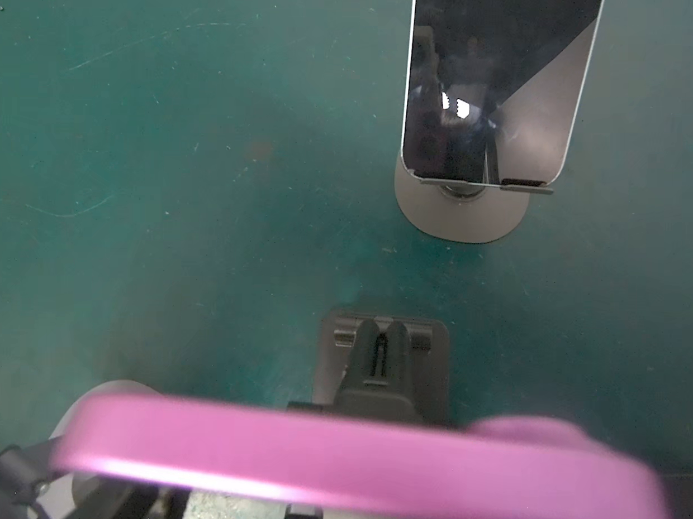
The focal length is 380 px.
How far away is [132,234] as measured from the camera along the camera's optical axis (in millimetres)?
243

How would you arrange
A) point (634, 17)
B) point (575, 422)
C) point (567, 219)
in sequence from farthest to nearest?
point (634, 17) > point (567, 219) > point (575, 422)

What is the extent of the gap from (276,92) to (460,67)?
152 millimetres

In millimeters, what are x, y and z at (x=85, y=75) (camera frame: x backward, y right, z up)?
(-277, -194, 130)

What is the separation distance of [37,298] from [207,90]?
163 mm

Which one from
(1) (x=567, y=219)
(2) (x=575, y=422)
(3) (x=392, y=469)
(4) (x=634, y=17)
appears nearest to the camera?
(3) (x=392, y=469)

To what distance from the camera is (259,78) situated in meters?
0.262

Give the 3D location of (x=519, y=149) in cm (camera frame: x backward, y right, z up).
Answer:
(-15.7, 7.5, 4.5)

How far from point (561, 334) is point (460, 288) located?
2.24 inches

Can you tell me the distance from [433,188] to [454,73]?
0.288 feet

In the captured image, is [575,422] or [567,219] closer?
[575,422]

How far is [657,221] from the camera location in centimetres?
21.2

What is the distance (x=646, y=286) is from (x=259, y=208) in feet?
0.749

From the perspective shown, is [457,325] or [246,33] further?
[246,33]

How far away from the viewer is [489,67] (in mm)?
144

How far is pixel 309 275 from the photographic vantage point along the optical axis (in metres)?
0.226

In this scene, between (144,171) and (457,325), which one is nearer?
(457,325)

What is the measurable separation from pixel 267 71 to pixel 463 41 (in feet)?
0.543

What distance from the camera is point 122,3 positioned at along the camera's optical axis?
0.956 feet

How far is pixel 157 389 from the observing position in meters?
0.219

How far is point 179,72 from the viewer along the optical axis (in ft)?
0.885

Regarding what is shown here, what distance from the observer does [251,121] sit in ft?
0.834

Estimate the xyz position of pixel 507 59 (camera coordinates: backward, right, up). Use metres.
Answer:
(-0.142, 0.064, 0.075)
